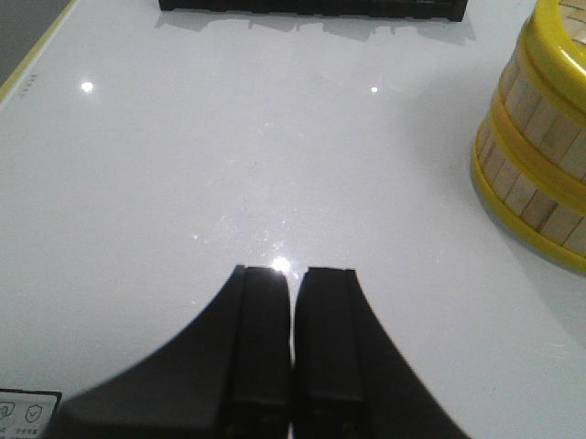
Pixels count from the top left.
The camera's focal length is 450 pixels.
Could you figure out which of point [96, 37] and point [296, 171] is farther away?
A: point [96, 37] B: point [296, 171]

A

Tell me the distance from the camera to point [428, 59].
A: 53.6 cm B: 103.1 cm

A

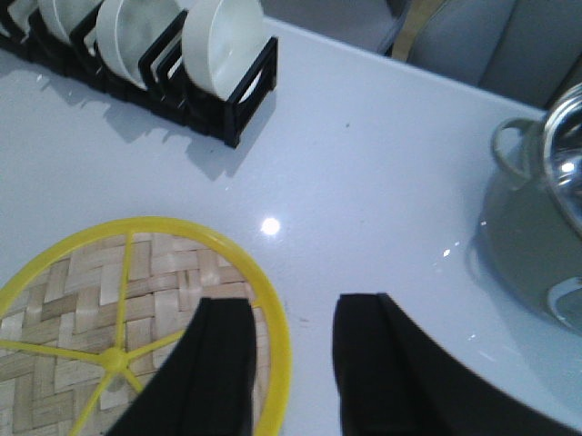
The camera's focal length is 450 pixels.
Could you figure out which of point [356, 327] and point [33, 123] is farther away?
A: point [33, 123] B: point [356, 327]

A

Tell me the distance from the camera to point [79, 324].
A: 30.2 cm B: 14.8 cm

A

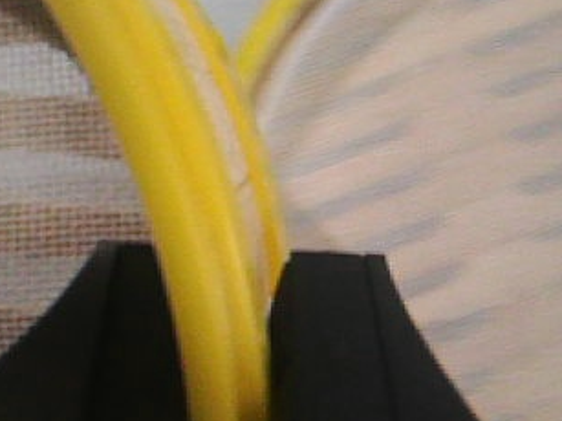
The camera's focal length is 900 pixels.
Could you figure out which of point [74, 227] and point [376, 372] is farther away?
A: point [74, 227] B: point [376, 372]

A

Tell me the distance from the camera to point [15, 52].
A: 9.5 cm B: 14.6 cm

B

